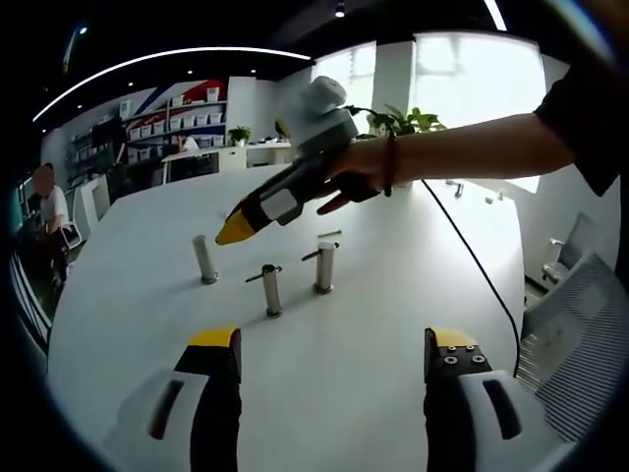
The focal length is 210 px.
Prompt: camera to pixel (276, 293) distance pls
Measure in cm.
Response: Approx. 20.6 centimeters.

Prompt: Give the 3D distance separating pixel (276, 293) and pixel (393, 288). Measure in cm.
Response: Approx. 16.1 centimeters.

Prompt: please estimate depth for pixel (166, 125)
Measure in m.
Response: Approx. 3.211 meters.

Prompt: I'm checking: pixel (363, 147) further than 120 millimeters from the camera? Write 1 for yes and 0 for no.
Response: 1

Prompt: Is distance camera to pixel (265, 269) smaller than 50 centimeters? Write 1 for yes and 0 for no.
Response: 1

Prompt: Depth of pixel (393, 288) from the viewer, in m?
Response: Approx. 0.276 meters.

